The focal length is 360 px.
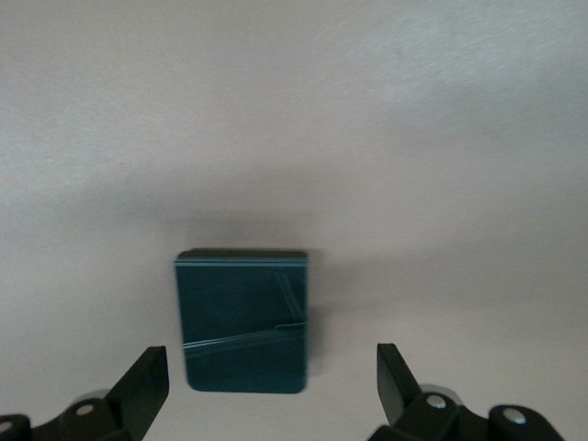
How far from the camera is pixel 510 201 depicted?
7.23 inches

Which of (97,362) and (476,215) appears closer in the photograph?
(476,215)

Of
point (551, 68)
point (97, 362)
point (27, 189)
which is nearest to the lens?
point (551, 68)

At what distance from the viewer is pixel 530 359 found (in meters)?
0.20

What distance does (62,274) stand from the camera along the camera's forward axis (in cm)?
20.7

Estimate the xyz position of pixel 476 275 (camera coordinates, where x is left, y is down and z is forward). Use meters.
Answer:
(-0.099, 0.029, 0.194)

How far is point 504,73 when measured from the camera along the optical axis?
169 millimetres

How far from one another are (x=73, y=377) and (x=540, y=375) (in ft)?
0.94

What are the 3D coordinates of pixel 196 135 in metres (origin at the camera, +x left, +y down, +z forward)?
(0.052, -0.045, 0.184)

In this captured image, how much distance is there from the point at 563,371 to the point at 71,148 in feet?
1.00

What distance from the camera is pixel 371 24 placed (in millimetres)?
167

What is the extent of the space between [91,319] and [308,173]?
15.7 cm

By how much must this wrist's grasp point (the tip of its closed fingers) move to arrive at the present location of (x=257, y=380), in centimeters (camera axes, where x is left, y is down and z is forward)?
(1.1, 3.0, 3.6)

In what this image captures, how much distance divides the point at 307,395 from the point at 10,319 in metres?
0.19

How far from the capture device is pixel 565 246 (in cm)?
18.8

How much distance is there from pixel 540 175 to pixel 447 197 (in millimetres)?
47

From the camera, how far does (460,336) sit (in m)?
0.20

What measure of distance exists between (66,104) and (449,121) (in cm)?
19.6

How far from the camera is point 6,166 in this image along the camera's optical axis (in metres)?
0.19

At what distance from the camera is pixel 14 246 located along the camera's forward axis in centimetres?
20.4

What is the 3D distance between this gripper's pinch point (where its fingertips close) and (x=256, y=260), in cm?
4.5

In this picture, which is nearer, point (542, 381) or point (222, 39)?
point (222, 39)

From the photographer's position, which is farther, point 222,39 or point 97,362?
point 97,362

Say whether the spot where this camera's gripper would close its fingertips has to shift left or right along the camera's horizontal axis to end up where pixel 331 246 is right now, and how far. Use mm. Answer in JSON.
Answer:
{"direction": "right", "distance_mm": 30}

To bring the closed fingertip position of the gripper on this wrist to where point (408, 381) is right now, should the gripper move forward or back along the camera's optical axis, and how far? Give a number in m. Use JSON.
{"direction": "back", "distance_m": 0.047}

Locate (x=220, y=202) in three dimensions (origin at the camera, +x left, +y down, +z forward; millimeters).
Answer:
(41, -10, 192)

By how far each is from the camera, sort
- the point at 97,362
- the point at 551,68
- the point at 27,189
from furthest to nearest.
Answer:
1. the point at 97,362
2. the point at 27,189
3. the point at 551,68
